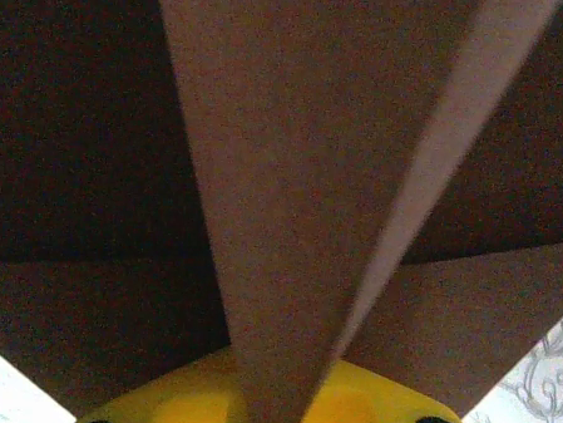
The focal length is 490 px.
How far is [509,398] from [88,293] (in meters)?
0.132

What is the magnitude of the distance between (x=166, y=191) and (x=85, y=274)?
16mm

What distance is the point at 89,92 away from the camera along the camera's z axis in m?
0.071

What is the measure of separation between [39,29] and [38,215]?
0.028 m

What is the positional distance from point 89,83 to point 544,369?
144 millimetres

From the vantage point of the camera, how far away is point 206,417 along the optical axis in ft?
0.238

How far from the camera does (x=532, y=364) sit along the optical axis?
0.480ft

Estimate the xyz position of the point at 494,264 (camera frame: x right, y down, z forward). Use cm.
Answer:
(3.3, 0.8, 7.8)

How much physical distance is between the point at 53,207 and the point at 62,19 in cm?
2.8

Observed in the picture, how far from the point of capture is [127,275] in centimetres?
7.1

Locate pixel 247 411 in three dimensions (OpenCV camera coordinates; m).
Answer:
(-0.004, 0.026, 0.064)

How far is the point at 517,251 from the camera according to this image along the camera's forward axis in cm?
7.8

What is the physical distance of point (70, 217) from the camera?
6.8 cm

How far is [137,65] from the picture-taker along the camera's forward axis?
7.2cm

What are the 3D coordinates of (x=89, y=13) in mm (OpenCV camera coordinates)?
(-29, -30, 70)

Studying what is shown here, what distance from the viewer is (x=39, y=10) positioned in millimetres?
69

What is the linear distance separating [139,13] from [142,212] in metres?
0.030

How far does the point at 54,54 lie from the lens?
0.069m
